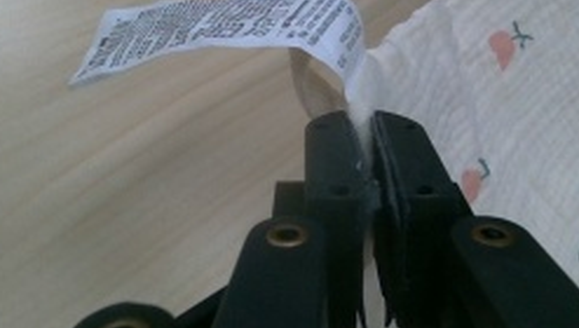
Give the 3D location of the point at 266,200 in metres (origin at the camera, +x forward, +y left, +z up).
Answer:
(0.208, 0.009, -0.014)

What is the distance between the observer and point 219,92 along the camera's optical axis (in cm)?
23.3

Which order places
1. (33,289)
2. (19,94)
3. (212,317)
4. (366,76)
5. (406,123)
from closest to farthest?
1. (212,317)
2. (406,123)
3. (366,76)
4. (33,289)
5. (19,94)

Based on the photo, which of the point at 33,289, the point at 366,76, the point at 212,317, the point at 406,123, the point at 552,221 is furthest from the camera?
the point at 552,221

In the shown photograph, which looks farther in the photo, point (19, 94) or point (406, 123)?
point (19, 94)

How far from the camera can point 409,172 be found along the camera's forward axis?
0.085 meters

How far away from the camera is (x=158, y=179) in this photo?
0.201 metres

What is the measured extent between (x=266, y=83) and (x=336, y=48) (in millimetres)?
134

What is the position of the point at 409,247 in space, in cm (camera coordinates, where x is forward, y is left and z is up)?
(7.9, -1.9, -1.3)

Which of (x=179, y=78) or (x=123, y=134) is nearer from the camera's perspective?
(x=123, y=134)

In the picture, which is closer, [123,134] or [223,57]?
[123,134]

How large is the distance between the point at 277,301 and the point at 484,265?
27mm

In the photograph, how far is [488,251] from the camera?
6.8 centimetres

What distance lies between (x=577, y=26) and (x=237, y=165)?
19.0 cm

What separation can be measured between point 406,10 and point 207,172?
17.8 centimetres

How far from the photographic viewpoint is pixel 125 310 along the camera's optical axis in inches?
2.52

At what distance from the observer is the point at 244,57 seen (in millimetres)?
251

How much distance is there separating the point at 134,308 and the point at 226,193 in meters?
0.141

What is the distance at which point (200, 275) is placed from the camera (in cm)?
18.4

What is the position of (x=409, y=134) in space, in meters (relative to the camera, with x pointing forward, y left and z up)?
(0.100, -0.024, 0.006)

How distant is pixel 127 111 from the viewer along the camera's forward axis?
215mm

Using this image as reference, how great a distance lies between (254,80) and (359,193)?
17.2 centimetres

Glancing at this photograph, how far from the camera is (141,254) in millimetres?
183
